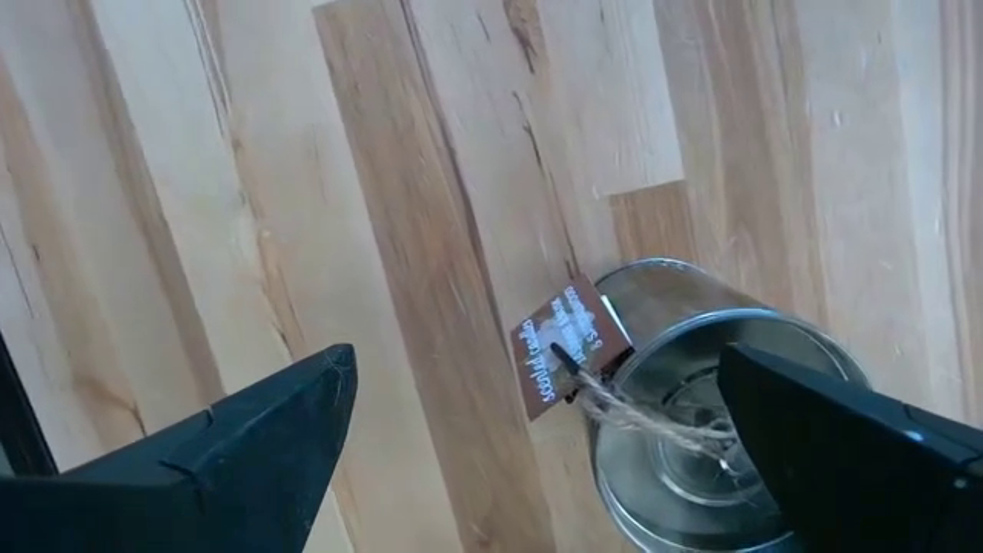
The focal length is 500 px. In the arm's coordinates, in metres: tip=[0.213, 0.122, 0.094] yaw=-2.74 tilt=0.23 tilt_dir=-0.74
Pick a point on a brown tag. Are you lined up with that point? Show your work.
Brown tag: at (567, 346)
Spot straight below the gripper: (549, 305)
Gap right in the image ~ 0.006 m
Gap up in the image ~ -0.007 m
Image right, in the arm's axes = (cos(yaw), sin(yaw)) = (cos(-2.74), sin(-2.74)) = (-0.920, -0.391)
Image up, in the arm's axes = (-sin(yaw), cos(yaw)) = (0.391, -0.920)
Move = gap right * image right + gap up * image up = 0.006 * (-0.920, -0.391) + (-0.007) * (0.391, -0.920) = (-0.008, 0.004) m
Target = tip + move = (0.213, 0.122) + (-0.008, 0.004) = (0.205, 0.126) m
Length of the move = sqrt((-0.008)**2 + 0.004**2) = 0.009 m
Lined up (within 0.02 m)? 0.009 < 0.02, so yes
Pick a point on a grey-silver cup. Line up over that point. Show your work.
Grey-silver cup: at (707, 423)
Spot straight below the gripper: (549, 305)
Gap right in the image ~ 0.042 m
Gap up in the image ~ -0.022 m
Image right, in the arm's axes = (cos(yaw), sin(yaw)) = (cos(-2.74), sin(-2.74)) = (-0.920, -0.391)
Image up, in the arm's axes = (-sin(yaw), cos(yaw)) = (0.391, -0.920)
Move = gap right * image right + gap up * image up = 0.042 * (-0.920, -0.391) + (-0.022) * (0.391, -0.920) = (-0.047, 0.004) m
Target = tip + move = (0.213, 0.122) + (-0.047, 0.004) = (0.166, 0.126) m
Length of the move = sqrt((-0.047)**2 + 0.004**2) = 0.047 m
Lined up to begin with (within 0.02 m)? 0.047 >= 0.02, so no
